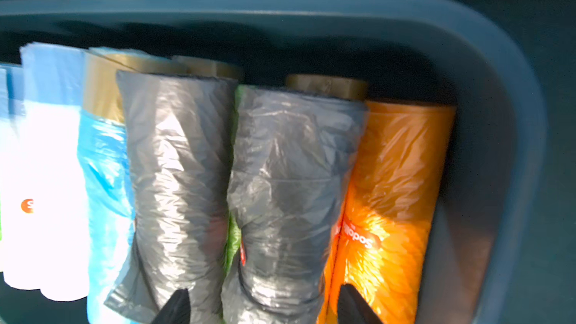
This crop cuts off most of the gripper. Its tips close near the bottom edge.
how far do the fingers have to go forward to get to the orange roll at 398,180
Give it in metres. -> Approx. 0.045 metres
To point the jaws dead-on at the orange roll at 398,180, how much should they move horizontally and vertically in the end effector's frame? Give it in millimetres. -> 65 millimetres to the right, then 26 millimetres up
